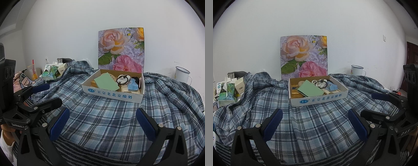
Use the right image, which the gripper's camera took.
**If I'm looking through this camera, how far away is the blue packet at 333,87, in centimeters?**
35.5

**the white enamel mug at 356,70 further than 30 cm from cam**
Yes.

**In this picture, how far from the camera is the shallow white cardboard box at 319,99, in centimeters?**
27.9

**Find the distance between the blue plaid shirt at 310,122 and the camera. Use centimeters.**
20.9

